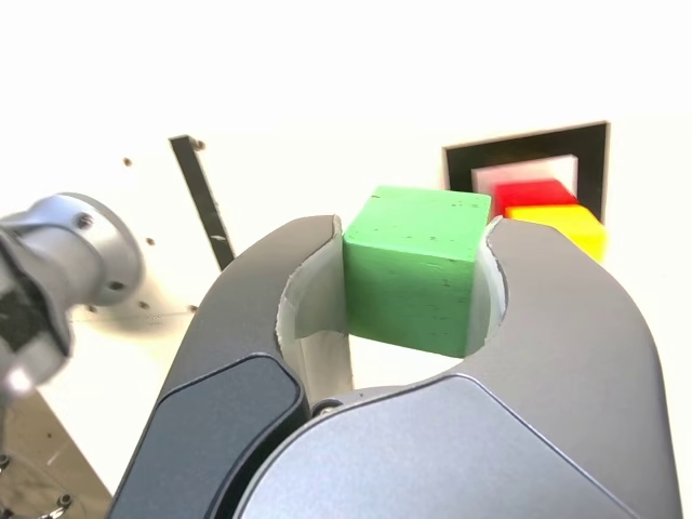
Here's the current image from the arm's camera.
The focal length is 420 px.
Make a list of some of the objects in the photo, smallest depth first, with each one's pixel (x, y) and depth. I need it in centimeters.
1. yellow block: [577, 223], 21.8 cm
2. red block: [540, 193], 26.0 cm

